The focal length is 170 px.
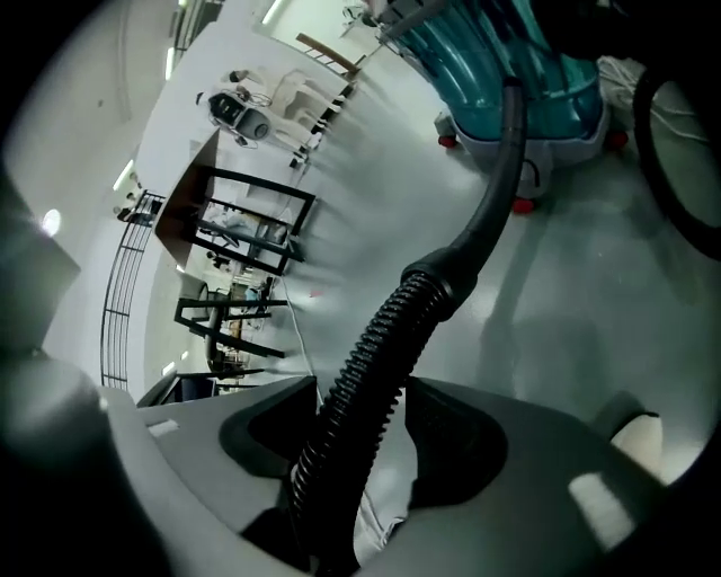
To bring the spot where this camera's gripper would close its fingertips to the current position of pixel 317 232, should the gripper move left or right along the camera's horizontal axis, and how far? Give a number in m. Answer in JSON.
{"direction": "left", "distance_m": 0.241}

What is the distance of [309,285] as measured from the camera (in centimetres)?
84.9

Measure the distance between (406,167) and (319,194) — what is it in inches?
30.44

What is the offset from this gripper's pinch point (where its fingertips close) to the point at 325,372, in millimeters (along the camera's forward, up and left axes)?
(487, -243, 127)

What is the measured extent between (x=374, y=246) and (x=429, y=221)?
0.191 meters

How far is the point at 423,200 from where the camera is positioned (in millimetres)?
414

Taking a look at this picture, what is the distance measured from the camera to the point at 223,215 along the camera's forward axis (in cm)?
92.0

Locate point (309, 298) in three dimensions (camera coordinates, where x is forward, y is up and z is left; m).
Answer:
(0.819, -0.025, 0.255)

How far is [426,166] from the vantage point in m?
0.420

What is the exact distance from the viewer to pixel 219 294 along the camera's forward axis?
237.0 cm

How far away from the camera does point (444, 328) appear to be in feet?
1.051

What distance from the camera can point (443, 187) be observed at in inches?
14.57

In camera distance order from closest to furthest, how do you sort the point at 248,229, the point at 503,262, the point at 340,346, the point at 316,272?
the point at 503,262
the point at 340,346
the point at 316,272
the point at 248,229

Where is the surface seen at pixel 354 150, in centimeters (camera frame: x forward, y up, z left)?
(82.0, 82.8, 3.8)

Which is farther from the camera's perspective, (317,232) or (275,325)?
(275,325)

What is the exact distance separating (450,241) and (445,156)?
10.83 inches

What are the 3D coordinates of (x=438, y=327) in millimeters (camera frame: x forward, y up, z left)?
(330, -71, -160)

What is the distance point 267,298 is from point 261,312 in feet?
0.599

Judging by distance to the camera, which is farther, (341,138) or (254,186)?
(341,138)

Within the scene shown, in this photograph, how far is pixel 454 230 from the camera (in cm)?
33.7

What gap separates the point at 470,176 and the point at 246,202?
136.6 centimetres

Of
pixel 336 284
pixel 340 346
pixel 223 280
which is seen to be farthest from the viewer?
pixel 223 280

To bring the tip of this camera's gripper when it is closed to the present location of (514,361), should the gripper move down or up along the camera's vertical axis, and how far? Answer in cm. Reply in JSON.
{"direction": "down", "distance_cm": 5.9}

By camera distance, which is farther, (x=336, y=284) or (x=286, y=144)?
(x=286, y=144)

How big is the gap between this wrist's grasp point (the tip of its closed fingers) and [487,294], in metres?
0.292

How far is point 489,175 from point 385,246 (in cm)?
32.3

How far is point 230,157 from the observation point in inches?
75.67
